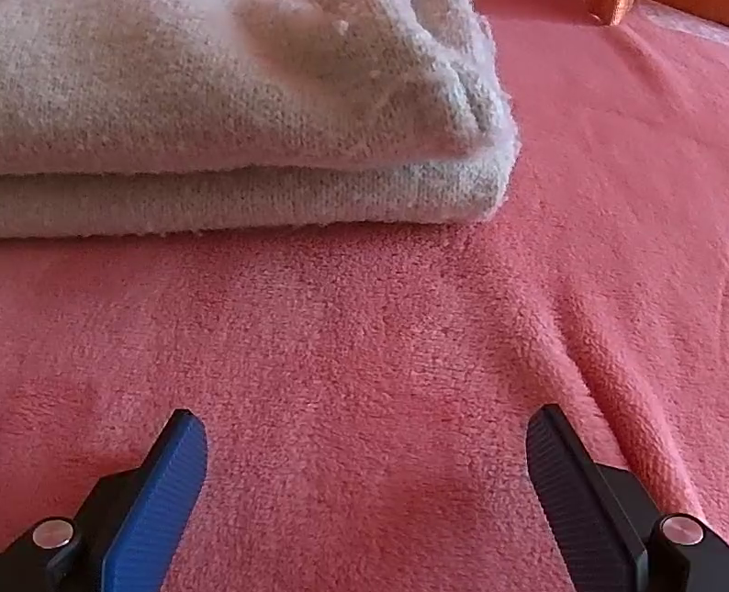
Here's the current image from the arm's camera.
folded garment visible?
yep
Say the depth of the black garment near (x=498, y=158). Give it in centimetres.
This photo doesn't show any black garment.
